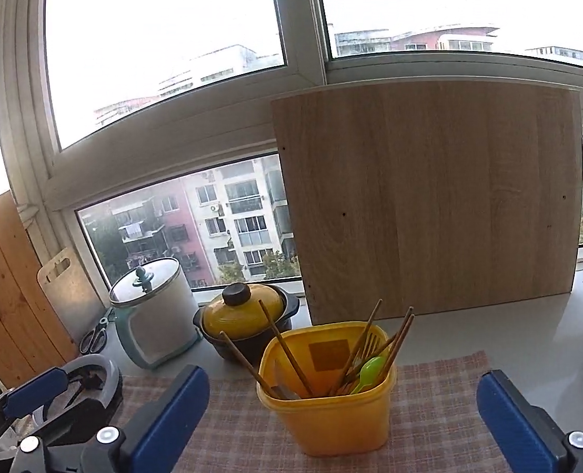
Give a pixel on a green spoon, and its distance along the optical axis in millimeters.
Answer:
(372, 371), 311 millimeters

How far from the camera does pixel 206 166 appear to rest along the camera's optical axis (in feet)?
2.069

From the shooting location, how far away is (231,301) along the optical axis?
53.3 centimetres

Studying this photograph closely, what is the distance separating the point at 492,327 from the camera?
474 millimetres

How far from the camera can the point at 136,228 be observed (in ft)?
2.436

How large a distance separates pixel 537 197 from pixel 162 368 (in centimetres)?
78.0

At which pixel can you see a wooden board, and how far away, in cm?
[433, 208], 49.5 cm

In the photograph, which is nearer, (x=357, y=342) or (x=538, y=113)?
(x=357, y=342)

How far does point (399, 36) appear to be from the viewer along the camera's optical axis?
49.2cm

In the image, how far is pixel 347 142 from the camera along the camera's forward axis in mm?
490

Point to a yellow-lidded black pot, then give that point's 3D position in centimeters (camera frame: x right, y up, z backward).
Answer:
(246, 319), at (-7.5, -13.3, -51.4)

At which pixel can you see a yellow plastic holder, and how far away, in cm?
(333, 408), 27.5 cm

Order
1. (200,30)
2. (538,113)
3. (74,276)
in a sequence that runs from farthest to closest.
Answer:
1. (74,276)
2. (200,30)
3. (538,113)

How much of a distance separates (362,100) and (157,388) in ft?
2.003

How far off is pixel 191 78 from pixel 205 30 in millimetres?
97

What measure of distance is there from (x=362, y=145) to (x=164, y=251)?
0.531 meters

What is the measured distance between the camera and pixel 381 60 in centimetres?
50.1

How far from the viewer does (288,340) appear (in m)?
0.381

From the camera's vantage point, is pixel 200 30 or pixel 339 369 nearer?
pixel 339 369

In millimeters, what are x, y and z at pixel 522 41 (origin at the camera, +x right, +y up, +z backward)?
(432, 416, -436)

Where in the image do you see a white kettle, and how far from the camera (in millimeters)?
(154, 314), 553 millimeters

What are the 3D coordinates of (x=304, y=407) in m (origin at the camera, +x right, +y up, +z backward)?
(0.009, -0.161, -0.277)
